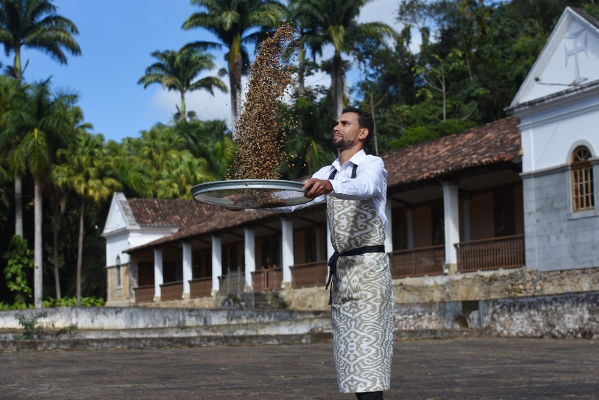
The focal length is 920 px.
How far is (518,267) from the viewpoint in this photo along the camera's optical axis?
1989 cm

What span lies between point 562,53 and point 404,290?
7.14 metres

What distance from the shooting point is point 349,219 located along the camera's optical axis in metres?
4.20

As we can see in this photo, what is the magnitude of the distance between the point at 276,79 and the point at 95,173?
37041 mm

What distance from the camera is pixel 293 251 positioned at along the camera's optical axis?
3209 cm

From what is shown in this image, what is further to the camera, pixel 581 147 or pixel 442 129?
pixel 442 129

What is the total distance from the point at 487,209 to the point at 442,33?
25.6 meters

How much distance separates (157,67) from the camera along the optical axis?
190 feet

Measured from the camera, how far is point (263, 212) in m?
27.6

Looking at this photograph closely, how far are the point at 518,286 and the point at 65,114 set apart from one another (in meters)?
26.2

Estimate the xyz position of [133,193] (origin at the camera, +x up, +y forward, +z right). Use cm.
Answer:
(32, 4447, -808)

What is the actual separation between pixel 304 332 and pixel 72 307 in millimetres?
9627

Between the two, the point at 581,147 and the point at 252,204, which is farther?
the point at 581,147

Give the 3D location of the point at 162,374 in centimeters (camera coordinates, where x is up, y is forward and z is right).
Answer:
(-154, 810, -121)

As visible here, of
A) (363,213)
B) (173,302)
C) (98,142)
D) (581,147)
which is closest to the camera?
(363,213)

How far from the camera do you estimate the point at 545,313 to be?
1427 centimetres

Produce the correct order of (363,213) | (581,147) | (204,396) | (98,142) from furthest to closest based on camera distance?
(98,142) → (581,147) → (204,396) → (363,213)

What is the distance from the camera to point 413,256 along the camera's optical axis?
76.5 feet

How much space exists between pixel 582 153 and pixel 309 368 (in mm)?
11924

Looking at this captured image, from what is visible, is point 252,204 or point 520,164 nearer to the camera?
point 252,204

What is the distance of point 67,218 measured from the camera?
47781 millimetres

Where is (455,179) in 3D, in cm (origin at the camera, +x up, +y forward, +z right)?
(47, 2153, 365)

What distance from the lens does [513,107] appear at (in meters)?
20.0
